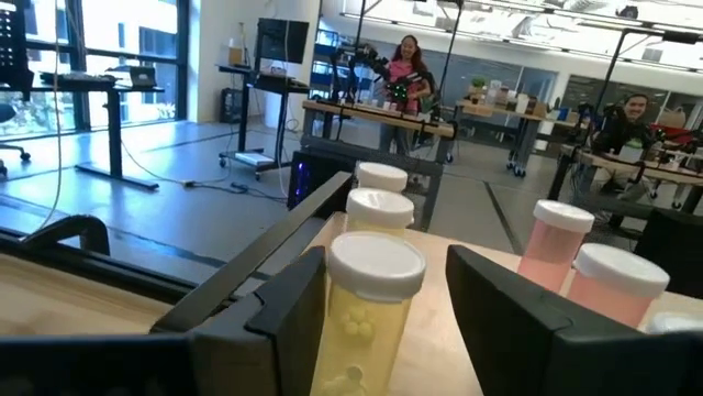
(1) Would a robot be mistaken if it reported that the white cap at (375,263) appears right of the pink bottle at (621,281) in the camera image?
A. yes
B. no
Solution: A
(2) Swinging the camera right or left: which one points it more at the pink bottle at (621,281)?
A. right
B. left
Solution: A
